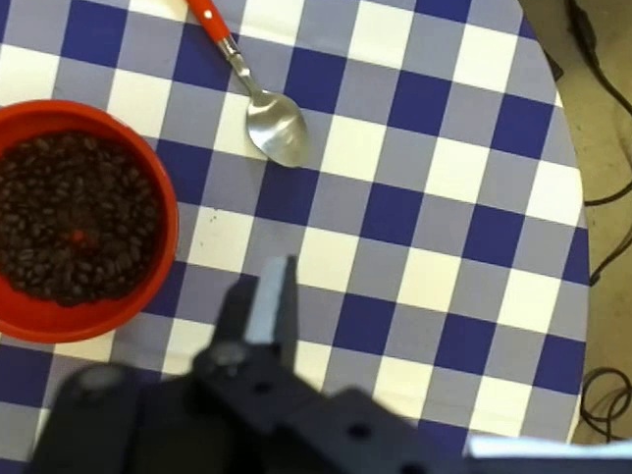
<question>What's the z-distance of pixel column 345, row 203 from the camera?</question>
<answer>Approximately 541 mm.</answer>
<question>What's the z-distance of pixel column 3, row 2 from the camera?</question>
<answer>Approximately 515 mm.</answer>
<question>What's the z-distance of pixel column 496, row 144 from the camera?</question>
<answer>Approximately 540 mm.</answer>
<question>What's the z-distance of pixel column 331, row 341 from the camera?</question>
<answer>Approximately 556 mm.</answer>
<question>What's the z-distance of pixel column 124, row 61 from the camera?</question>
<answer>Approximately 522 mm.</answer>
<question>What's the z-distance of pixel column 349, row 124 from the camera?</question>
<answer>Approximately 533 mm.</answer>
